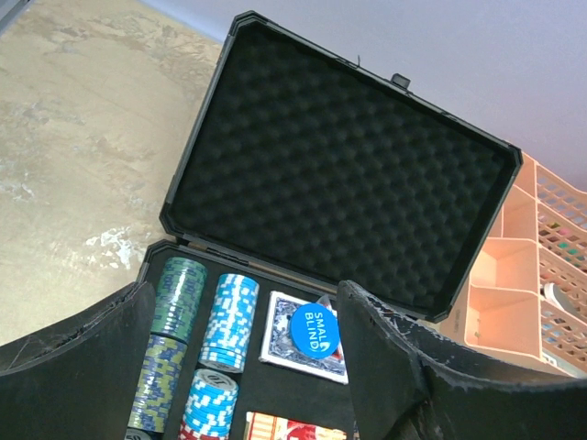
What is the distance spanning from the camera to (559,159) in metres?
0.664

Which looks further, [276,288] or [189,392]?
[276,288]

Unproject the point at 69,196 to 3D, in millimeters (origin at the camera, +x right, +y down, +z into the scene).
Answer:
(-226, -24, 380)

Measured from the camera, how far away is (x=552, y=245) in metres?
0.650

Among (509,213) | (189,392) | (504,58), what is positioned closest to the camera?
(189,392)

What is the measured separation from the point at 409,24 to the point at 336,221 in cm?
29.9

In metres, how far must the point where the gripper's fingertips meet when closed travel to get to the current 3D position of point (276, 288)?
0.239

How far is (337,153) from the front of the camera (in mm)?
401

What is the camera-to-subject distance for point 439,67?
56.9 centimetres

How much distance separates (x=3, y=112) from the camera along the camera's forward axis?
38.5cm

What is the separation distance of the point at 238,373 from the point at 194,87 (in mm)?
363

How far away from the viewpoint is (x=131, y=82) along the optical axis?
0.472 meters

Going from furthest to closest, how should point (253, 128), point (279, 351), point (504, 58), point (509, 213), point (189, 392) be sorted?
1. point (509, 213)
2. point (504, 58)
3. point (253, 128)
4. point (279, 351)
5. point (189, 392)

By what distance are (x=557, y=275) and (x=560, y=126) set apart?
8.75 inches

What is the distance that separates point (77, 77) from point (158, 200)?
179 mm

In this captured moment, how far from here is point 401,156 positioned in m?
0.419

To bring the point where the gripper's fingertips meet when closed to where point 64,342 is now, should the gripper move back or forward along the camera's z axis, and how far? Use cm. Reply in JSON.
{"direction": "back", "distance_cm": 6.5}

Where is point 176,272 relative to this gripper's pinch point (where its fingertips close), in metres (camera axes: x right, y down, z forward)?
(-0.082, 0.019, 0.186)

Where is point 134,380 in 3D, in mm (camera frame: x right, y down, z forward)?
(-50, 51, 120)

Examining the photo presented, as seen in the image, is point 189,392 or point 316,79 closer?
point 189,392

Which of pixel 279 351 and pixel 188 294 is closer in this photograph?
pixel 188 294

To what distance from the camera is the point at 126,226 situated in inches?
15.48

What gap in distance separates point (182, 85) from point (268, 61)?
19.2cm

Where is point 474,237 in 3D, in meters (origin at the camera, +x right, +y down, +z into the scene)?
(0.200, 0.020, 0.452)

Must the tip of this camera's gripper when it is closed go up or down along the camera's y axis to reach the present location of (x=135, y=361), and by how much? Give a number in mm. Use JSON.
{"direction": "down", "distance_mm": 19}

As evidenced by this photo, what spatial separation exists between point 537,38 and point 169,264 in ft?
1.713

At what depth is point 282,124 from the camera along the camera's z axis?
0.379m
